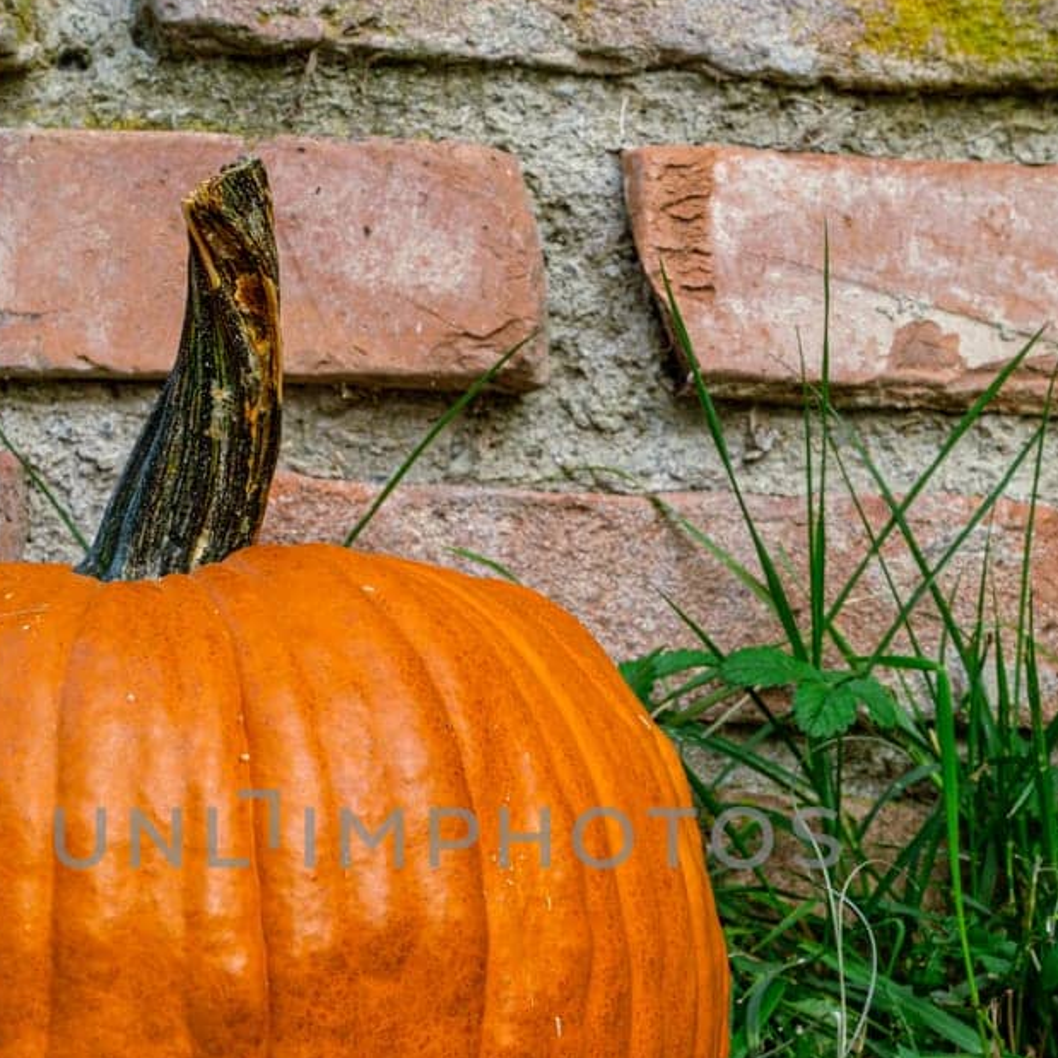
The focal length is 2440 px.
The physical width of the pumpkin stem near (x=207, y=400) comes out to 1.0 inches.
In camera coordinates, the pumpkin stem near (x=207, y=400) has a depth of 20.9 inches.
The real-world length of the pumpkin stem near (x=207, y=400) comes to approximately 3.6 inches.
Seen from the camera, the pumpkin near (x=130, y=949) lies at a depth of 18.2 inches.
